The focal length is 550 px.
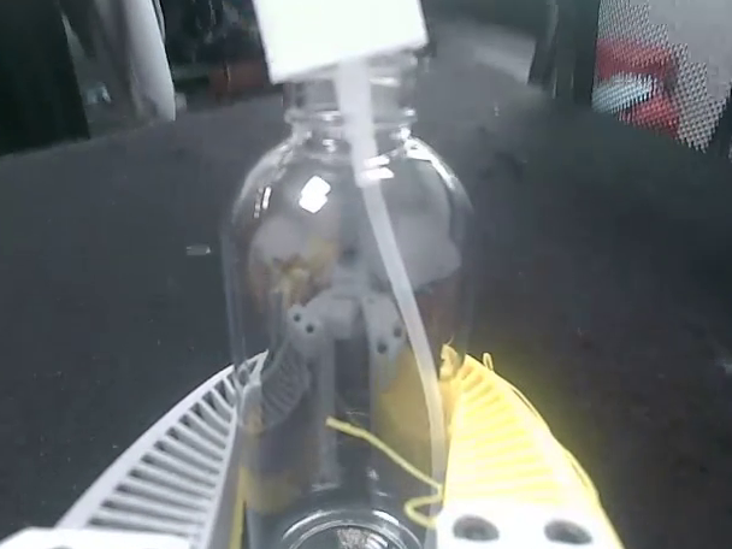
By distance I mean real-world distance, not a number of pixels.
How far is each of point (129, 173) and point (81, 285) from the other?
107 millimetres

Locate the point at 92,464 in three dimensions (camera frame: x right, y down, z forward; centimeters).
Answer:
(-8.9, 6.2, 17.7)

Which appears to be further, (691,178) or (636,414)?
(691,178)

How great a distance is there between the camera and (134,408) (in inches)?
7.67

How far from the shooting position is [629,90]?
1.485 ft

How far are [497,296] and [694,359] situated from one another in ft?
0.276

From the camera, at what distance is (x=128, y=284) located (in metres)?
0.249

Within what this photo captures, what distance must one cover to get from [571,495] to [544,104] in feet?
1.436

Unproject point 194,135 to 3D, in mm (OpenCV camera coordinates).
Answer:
(-120, -97, 377)

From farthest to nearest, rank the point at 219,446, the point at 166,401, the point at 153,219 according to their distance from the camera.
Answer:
the point at 153,219, the point at 166,401, the point at 219,446

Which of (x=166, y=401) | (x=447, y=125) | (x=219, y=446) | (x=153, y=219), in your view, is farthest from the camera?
(x=447, y=125)

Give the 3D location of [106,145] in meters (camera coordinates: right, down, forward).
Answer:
(-0.171, -0.085, 0.356)

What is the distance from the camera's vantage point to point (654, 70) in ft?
1.411

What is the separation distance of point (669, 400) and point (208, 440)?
0.194 metres

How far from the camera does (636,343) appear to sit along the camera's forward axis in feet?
0.802

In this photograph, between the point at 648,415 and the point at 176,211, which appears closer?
the point at 648,415

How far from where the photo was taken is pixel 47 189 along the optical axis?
30.8 cm

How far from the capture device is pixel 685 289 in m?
0.278

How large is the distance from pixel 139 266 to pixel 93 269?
21 mm

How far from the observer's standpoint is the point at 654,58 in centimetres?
42.8

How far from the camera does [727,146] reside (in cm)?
39.1

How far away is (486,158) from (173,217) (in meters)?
0.210

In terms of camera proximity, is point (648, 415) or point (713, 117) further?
point (713, 117)
